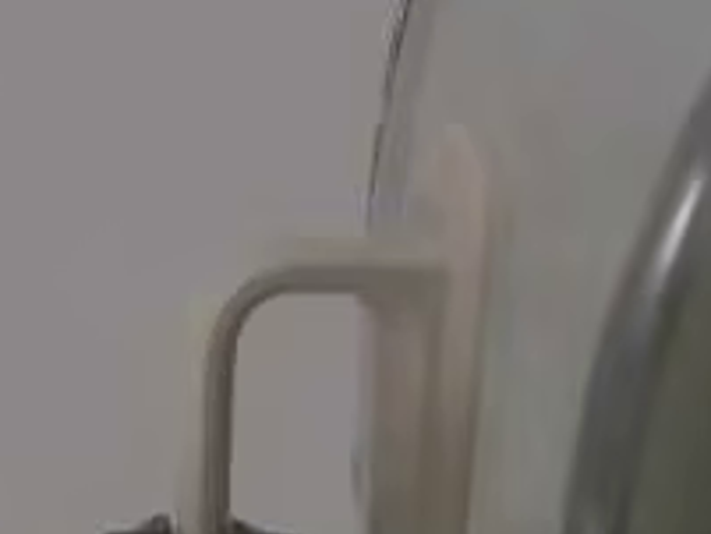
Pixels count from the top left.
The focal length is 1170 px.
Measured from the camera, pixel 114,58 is 49 centimetres away.
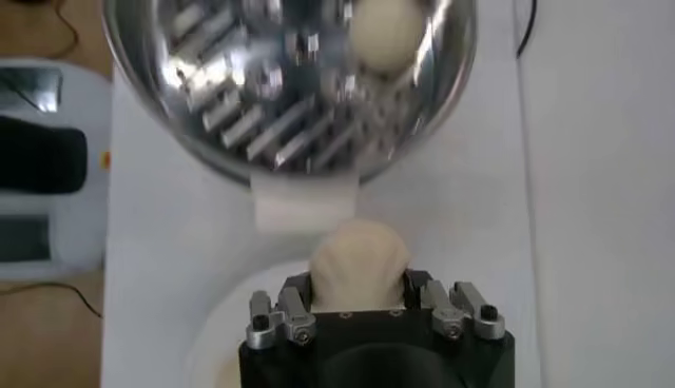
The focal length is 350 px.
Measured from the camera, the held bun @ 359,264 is 22 centimetres away.
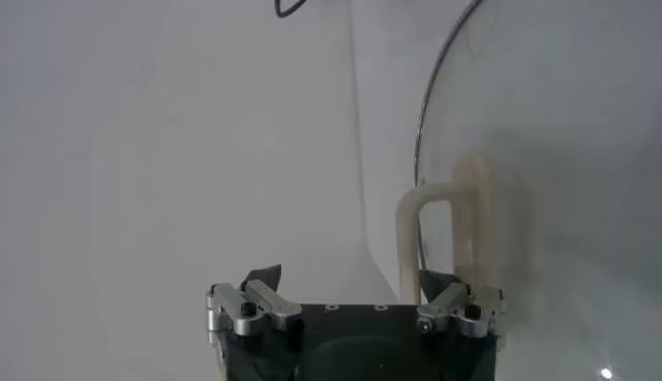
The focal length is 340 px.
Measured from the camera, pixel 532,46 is 16 centimetres away.
